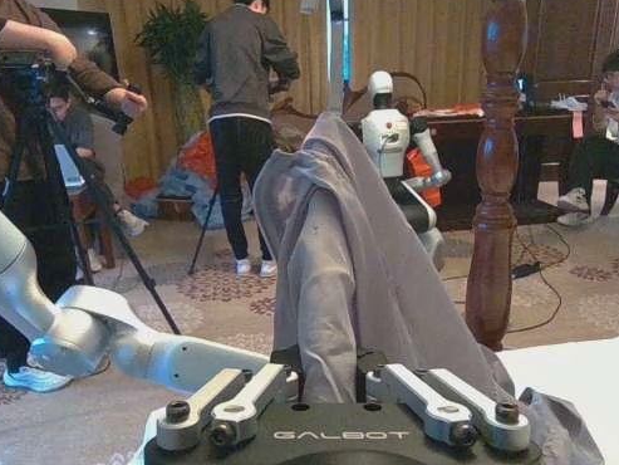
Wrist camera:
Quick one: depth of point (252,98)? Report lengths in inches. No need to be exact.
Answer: 105 inches
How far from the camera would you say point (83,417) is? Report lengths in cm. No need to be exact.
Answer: 171 centimetres
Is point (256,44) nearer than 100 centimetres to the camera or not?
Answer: no
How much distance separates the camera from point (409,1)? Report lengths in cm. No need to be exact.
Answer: 497 centimetres
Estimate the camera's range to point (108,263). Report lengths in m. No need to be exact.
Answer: 3.05 metres
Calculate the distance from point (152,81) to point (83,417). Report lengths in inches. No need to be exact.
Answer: 142 inches
